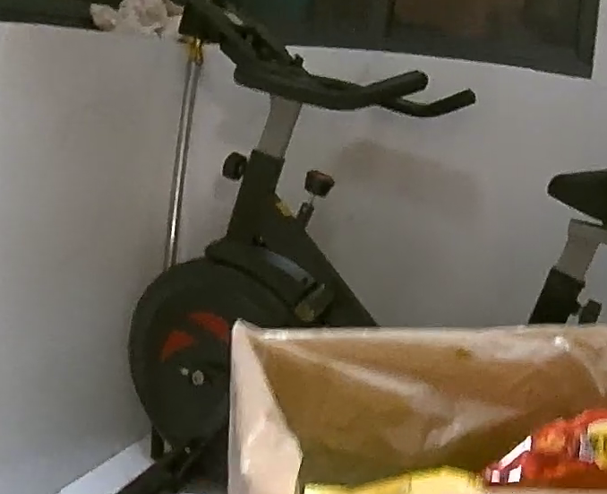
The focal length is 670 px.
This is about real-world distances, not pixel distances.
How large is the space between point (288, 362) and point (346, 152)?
3.664ft

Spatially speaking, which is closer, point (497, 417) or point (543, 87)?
point (497, 417)

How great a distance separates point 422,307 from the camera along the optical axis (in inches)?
56.09

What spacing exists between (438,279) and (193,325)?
51.8cm

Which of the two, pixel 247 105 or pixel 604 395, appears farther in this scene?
pixel 247 105

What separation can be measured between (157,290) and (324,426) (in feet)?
3.404

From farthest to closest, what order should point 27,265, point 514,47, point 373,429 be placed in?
point 514,47
point 27,265
point 373,429

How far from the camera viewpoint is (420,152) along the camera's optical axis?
138.5 centimetres

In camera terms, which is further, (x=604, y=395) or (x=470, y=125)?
(x=470, y=125)

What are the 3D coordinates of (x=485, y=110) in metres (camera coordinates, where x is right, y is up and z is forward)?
(0.362, 0.282, 1.307)

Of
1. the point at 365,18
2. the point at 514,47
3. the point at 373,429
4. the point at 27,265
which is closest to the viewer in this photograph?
the point at 373,429

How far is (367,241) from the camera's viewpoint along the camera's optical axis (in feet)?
4.816

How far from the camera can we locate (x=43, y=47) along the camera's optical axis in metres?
1.177

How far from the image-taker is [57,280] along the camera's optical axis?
128.6cm

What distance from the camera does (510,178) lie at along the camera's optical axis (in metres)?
1.299

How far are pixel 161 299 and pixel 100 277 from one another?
15.2 centimetres

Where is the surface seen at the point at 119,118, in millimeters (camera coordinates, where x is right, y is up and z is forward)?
(-397, 284, 1403)

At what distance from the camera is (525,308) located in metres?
1.311

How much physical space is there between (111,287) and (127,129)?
0.347m

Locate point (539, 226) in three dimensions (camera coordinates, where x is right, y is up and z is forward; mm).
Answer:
(468, 50, 1283)

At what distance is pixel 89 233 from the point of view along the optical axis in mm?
1353

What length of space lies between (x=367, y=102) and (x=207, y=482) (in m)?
0.881

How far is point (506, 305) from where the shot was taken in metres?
1.332
